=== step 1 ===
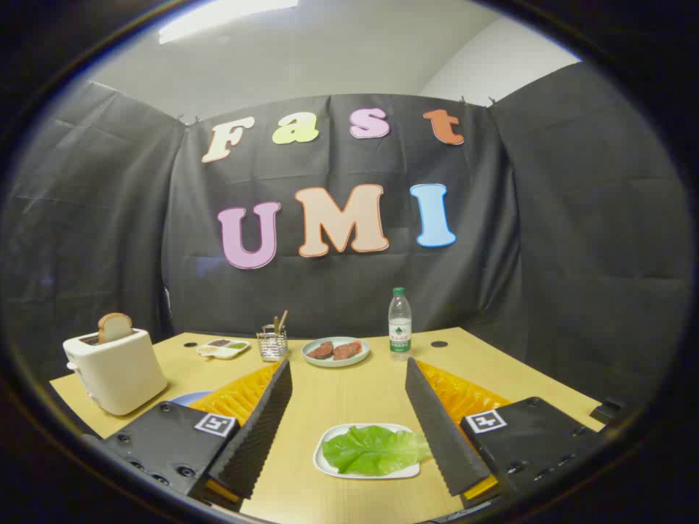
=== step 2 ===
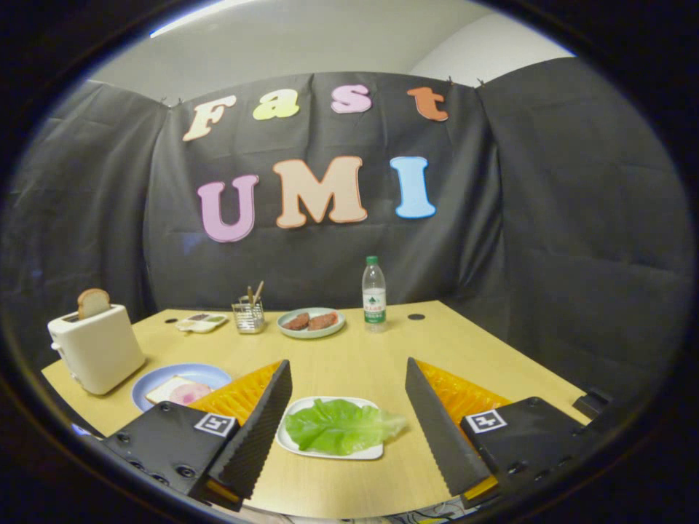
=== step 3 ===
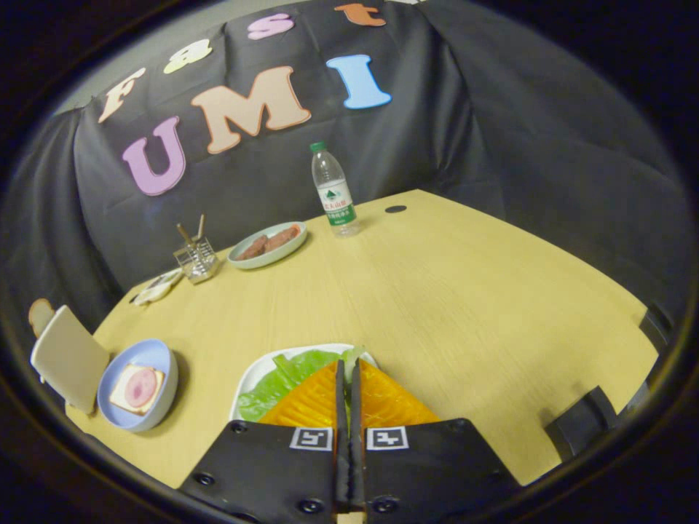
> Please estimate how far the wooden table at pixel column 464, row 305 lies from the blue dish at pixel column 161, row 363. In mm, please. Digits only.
449
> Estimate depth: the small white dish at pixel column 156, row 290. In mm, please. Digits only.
550
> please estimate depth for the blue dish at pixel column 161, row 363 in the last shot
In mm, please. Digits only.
252
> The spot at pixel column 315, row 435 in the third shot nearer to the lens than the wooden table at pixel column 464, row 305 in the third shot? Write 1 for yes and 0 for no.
1
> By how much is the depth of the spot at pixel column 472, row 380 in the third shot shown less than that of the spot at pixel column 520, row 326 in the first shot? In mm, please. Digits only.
699
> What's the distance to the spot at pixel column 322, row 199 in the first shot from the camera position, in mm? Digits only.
1046
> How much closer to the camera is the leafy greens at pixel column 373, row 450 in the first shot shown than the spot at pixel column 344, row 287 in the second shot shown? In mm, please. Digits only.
781
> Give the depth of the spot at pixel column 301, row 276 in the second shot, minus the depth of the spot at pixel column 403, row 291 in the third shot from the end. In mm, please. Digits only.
365
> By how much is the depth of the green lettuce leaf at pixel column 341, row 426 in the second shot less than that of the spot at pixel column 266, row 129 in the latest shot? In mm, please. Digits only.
437
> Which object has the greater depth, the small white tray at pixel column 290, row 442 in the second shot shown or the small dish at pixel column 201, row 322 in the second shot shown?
small dish
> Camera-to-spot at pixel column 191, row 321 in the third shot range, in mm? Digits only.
374
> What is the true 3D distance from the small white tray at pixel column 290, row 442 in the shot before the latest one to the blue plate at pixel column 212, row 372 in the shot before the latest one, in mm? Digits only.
250
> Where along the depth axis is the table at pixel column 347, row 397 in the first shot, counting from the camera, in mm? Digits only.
456
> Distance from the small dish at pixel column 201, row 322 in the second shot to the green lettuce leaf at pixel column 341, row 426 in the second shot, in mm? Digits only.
708
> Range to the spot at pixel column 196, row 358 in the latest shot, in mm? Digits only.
272
